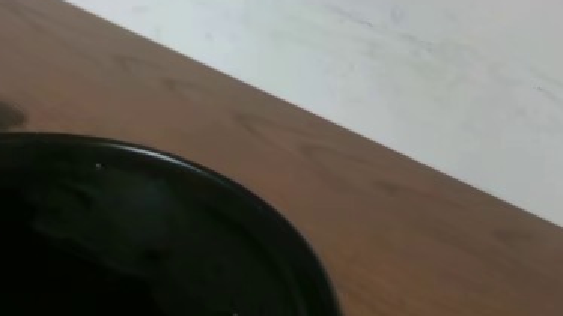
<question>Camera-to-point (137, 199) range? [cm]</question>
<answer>It's about 40.6 centimetres away.</answer>
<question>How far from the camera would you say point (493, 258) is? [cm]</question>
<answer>It's roughly 45.8 centimetres from the lens.</answer>
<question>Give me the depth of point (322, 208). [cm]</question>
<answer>Its depth is about 46.9 centimetres.</answer>
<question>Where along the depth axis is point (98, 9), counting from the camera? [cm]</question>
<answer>Its depth is about 80.1 centimetres.</answer>
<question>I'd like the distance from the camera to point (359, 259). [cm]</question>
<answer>I'd say 41.0 centimetres.</answer>
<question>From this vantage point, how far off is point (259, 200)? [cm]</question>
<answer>I'd estimate 41.2 centimetres.</answer>
